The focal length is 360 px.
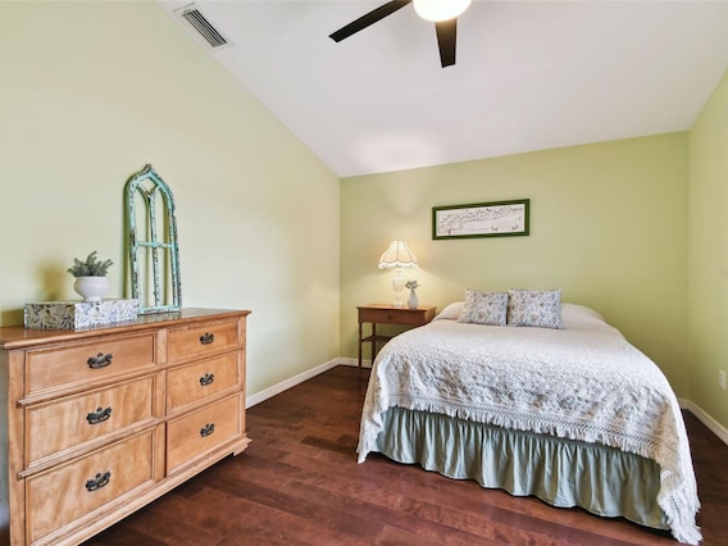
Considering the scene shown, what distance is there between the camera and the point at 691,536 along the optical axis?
151 cm

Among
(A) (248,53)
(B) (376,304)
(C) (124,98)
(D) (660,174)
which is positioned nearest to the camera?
(C) (124,98)

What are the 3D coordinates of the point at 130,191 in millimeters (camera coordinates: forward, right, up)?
(2052, -1341, 466)

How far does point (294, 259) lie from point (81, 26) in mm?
2171

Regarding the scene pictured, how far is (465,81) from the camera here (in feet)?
8.74

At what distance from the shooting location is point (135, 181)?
2074 mm

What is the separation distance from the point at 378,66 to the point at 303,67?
0.56 metres

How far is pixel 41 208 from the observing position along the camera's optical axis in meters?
1.68

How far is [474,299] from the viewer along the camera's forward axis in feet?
10.4

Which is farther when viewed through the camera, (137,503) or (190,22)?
(190,22)

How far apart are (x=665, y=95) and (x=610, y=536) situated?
2.87 m

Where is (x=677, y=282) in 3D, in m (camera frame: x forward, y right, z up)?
(3.07, 2.58, -0.08)

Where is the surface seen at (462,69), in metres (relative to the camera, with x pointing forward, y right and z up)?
(2.56, 0.68, 1.42)

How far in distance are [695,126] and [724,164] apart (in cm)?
68

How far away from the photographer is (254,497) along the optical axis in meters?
1.75

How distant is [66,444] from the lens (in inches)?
52.6

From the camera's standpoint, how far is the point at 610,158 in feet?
10.7

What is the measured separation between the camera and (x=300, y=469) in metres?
2.00

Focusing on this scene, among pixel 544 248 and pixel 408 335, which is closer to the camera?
pixel 408 335

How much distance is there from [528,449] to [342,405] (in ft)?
5.01

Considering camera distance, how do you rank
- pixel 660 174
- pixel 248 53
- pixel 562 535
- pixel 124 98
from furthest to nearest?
pixel 660 174
pixel 248 53
pixel 124 98
pixel 562 535

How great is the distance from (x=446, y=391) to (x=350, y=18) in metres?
2.27

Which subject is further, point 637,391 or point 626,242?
point 626,242
